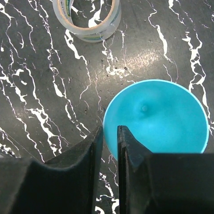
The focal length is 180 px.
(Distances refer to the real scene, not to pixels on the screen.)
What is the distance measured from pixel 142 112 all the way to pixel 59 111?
0.571 feet

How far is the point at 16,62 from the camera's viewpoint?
318 millimetres

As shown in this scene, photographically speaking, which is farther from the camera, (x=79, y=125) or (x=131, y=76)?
(x=79, y=125)

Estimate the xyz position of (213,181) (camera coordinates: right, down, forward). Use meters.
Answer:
(0.019, 0.013, 0.030)

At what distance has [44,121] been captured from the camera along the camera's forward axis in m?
0.327

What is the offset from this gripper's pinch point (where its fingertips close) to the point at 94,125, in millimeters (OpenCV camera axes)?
(-24, 16, 166)

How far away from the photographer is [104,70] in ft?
0.982

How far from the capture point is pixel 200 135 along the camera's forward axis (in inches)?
5.53

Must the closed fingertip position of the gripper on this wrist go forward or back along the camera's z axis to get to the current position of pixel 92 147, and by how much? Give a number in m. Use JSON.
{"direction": "back", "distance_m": 0.055}

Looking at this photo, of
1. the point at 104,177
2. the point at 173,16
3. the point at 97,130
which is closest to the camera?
the point at 97,130

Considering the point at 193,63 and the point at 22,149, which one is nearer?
the point at 193,63

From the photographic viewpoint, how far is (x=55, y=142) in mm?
330

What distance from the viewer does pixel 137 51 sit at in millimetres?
287

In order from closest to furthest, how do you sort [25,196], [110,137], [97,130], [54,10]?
1. [25,196]
2. [97,130]
3. [110,137]
4. [54,10]

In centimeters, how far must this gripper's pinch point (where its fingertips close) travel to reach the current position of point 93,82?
16.8

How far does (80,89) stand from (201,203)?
292mm

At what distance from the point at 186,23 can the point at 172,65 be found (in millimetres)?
69

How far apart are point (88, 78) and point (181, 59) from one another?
0.158 metres

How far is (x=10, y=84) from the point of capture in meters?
0.326

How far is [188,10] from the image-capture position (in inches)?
10.55

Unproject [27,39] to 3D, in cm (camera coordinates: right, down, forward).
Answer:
(-13.7, -11.6, 31.0)

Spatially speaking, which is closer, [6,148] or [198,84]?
[198,84]

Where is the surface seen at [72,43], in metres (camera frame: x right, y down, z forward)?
(-0.058, -0.108, 0.300)

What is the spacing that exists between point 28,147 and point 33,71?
5.51 inches

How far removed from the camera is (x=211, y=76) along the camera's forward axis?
10.88 inches

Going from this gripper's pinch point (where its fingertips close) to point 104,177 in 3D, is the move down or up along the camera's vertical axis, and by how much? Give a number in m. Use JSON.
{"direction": "down", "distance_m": 0.113}

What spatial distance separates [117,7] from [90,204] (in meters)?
0.240
